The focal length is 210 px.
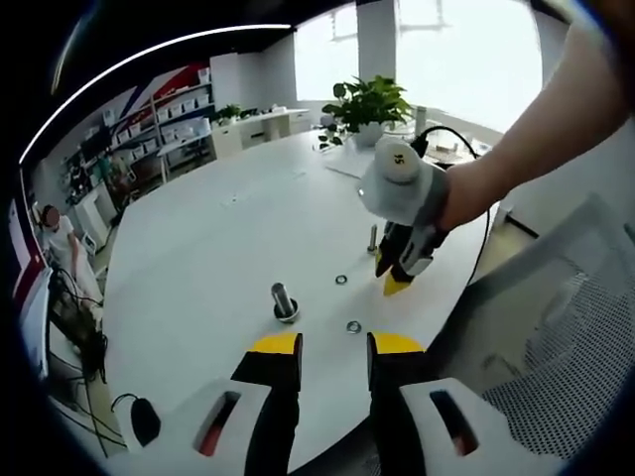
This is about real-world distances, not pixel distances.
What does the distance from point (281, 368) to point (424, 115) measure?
1.31 metres

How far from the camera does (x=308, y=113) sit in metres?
2.90

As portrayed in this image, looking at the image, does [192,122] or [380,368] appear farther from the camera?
[192,122]

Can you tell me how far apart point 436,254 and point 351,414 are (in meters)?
0.32

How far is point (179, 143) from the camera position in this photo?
219.3 centimetres

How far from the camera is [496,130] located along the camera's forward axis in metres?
1.62

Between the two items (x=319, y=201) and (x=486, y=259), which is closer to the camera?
(x=319, y=201)

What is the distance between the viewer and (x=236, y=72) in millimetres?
3618

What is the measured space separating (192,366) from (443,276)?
1.421 feet

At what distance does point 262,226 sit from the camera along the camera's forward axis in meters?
0.46

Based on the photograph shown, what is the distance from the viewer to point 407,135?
43.11 inches

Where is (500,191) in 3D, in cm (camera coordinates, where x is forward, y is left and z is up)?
(15.6, -17.0, 4.9)

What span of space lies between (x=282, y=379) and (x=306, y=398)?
193mm

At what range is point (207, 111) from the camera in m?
3.81

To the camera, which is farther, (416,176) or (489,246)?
(489,246)

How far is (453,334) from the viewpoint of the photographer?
26.3 centimetres

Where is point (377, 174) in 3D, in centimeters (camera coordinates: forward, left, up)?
(16.9, -3.9, 5.7)

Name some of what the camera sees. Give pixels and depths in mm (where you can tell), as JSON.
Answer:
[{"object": "potted plant", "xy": [372, 104], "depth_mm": 781}, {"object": "grey mesh chair", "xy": [556, 327]}, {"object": "black cable", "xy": [445, 128]}, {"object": "washer", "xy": [353, 326], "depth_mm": 275}, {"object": "thick stud", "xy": [284, 302], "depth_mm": 257}]
